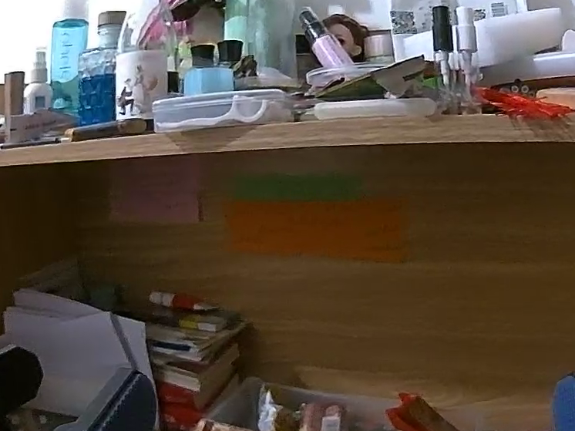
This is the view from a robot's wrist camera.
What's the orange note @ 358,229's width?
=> 57 millimetres
